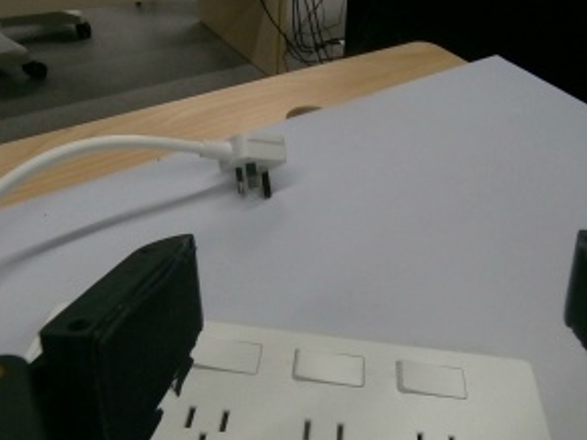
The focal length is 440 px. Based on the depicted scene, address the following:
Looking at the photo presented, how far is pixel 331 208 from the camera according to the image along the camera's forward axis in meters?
0.287

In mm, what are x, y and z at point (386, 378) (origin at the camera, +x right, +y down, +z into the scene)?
(39, 67, 180)

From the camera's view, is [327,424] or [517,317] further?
[517,317]

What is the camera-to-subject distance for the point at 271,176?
0.305 m

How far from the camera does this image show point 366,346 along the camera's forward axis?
0.624 ft

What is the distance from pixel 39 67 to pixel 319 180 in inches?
62.80

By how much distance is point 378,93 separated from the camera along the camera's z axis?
0.398 m

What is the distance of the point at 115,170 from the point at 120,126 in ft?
0.193

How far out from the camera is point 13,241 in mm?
253

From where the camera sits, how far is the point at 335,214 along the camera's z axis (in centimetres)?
28.3

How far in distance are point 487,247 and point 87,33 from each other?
1.954m

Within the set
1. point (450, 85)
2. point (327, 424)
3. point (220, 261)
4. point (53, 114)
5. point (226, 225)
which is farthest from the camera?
point (53, 114)

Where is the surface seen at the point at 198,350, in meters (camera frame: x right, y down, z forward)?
(-0.039, 0.054, 0.185)

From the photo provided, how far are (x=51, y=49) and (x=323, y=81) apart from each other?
1665mm

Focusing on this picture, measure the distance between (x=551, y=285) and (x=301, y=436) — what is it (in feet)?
0.598

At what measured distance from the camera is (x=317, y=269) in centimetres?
25.1

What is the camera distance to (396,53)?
0.508 m

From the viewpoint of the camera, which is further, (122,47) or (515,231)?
(122,47)

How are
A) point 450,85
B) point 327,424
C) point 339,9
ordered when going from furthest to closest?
point 339,9 > point 450,85 > point 327,424

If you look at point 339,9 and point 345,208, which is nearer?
point 345,208

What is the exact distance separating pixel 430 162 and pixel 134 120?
24.4 cm

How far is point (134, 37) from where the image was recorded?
186.5cm

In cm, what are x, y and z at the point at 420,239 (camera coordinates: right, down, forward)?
(8.1, 1.2, 27.2)
